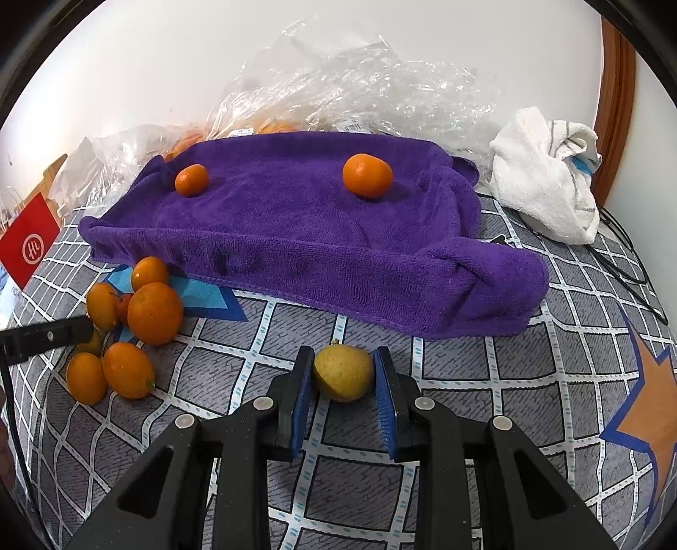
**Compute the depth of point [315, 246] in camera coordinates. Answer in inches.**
Roughly 5.1 in

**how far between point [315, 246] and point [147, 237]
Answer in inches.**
Roughly 5.2 in

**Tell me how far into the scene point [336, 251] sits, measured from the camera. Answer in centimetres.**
Roughly 12.6 cm

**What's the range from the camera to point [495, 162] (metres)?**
Roughly 0.228 m

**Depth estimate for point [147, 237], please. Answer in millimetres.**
Roughly 149 mm

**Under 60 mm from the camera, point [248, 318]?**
No

